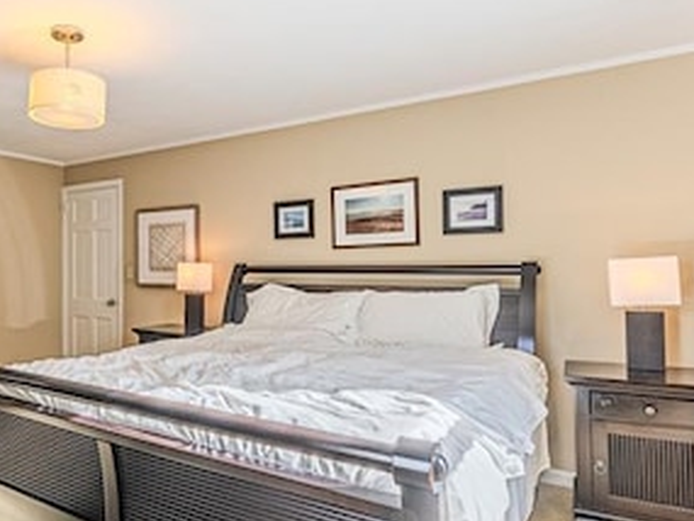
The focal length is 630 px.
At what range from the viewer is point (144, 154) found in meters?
5.47

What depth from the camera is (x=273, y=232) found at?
487 cm

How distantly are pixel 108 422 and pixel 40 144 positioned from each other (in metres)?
3.93

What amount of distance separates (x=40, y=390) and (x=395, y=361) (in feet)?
5.87

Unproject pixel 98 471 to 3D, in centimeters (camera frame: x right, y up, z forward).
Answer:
(-84, -72, 197)

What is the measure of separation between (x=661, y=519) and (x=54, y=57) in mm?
3592

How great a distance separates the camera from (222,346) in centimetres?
359

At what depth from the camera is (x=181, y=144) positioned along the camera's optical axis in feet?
17.3

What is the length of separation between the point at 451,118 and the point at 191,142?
7.08 feet

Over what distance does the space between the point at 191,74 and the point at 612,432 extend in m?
2.80

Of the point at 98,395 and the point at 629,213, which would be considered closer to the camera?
the point at 98,395

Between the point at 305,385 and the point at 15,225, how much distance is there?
4043 mm

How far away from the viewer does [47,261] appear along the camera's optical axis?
18.5 feet

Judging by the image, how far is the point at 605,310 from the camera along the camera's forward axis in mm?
3951

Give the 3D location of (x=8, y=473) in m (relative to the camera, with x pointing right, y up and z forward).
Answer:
(-1.33, -0.84, 2.21)

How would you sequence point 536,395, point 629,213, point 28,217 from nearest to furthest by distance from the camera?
point 536,395 → point 629,213 → point 28,217

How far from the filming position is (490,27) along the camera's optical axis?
3245mm

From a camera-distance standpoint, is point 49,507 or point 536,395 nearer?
point 49,507

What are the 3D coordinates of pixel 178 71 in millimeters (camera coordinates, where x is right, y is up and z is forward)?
(-973, 1077, 3460)

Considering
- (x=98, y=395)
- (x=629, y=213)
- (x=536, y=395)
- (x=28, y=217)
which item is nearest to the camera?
(x=98, y=395)

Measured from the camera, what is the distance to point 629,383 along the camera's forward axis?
3.21 meters

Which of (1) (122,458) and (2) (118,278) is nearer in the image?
(1) (122,458)

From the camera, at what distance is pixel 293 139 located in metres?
4.83
